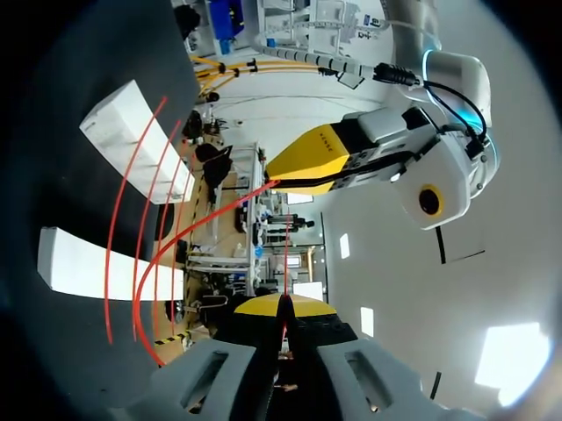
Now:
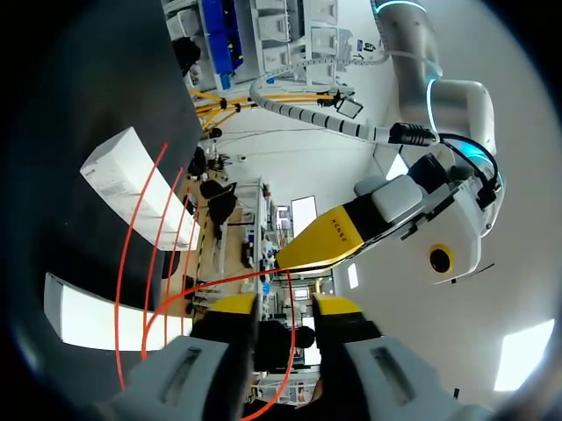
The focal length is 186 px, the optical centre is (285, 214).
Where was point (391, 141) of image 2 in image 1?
[375, 79]
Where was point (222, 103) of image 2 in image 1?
[221, 67]
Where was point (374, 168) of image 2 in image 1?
hidden
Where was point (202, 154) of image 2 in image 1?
[198, 118]
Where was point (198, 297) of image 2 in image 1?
[191, 261]
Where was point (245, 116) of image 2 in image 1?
[243, 81]
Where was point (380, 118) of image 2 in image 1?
[382, 92]
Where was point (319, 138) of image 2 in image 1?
[316, 105]
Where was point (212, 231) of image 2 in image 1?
[206, 195]
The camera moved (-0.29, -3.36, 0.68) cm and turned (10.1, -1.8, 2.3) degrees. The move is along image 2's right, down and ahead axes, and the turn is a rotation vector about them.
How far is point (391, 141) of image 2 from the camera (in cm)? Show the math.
Same point in image 1: (375, 79)
Lens distortion: too large to triangulate
Depth ≈ 9.4 cm
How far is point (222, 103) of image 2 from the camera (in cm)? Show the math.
Same point in image 1: (221, 67)
Lens distortion: too large to triangulate
Depth ≈ 142.7 cm
